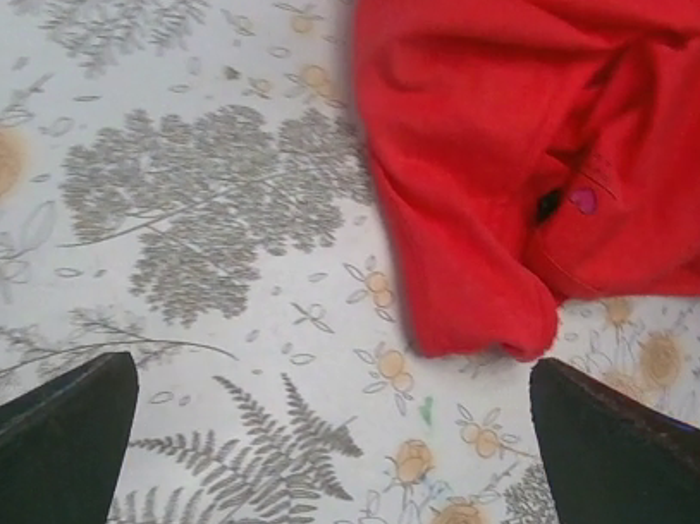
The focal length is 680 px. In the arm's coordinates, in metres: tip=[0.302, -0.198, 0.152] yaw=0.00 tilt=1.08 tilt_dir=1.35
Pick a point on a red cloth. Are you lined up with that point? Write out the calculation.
Red cloth: pixel (663, 47)
Where the gripper would land if lowered vertically: (211, 383)
Error right in the picture ≈ 0.188 m
Error up in the picture ≈ 0.152 m
Picture right, in the arm's axes = (cos(yaw), sin(yaw)) = (cos(0.00), sin(0.00)) = (1.000, 0.000)
Picture up, in the arm's axes = (-sin(yaw), cos(yaw)) = (0.000, 1.000)
Move = error right × picture right + error up × picture up = 0.188 × (1.000, 0.000) + 0.152 × (0.000, 1.000) = (0.188, 0.152) m
Goal = tip + move = (0.302, -0.198) + (0.188, 0.152) = (0.490, -0.046) m
Distance to move = √(0.188² + 0.152²) = 0.242 m
Lined up (within 0.02 m)? 0.242 ≥ 0.02, so no
